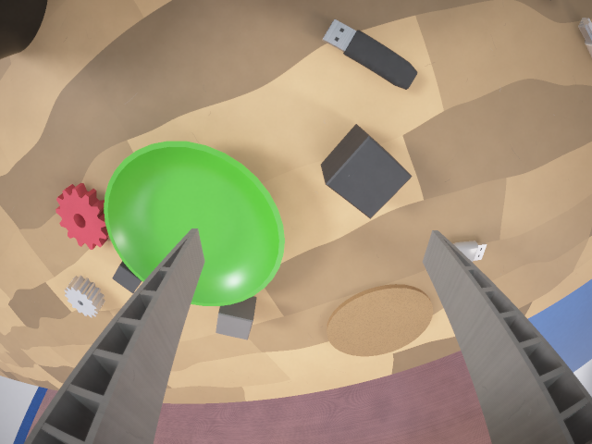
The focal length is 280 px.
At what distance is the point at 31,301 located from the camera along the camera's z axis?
22.3cm

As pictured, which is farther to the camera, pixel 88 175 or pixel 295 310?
pixel 295 310

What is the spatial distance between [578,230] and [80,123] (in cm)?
41.5

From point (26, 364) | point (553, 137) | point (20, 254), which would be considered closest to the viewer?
point (553, 137)

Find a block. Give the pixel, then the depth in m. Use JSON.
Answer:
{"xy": [237, 318], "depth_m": 0.176}

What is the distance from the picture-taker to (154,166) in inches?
5.38

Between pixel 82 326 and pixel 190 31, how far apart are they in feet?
1.023

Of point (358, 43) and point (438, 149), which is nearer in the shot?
point (358, 43)

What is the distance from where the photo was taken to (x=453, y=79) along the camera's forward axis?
12.0 centimetres

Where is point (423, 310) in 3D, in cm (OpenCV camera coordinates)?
(10.4, 7.2, 20.4)

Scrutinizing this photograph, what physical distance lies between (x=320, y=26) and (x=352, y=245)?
5.05 inches

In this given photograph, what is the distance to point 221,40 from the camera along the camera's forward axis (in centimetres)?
11.3

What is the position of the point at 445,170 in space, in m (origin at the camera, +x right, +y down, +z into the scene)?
(0.089, -0.030, 0.148)

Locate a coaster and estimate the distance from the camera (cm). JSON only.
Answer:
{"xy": [379, 320], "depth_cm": 20.8}

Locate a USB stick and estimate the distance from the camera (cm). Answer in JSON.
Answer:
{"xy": [371, 54], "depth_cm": 11.1}

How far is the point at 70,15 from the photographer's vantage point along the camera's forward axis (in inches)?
3.68

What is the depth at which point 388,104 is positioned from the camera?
5.11 inches

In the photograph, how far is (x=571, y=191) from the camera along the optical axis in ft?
0.495

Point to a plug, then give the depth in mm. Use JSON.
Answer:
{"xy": [472, 249], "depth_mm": 168}

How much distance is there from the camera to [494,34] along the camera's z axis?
0.104 m

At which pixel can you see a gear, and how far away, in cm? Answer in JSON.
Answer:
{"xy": [90, 212], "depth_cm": 15.1}

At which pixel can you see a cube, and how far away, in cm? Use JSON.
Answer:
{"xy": [363, 172], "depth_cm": 11.9}

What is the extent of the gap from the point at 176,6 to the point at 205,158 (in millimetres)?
84
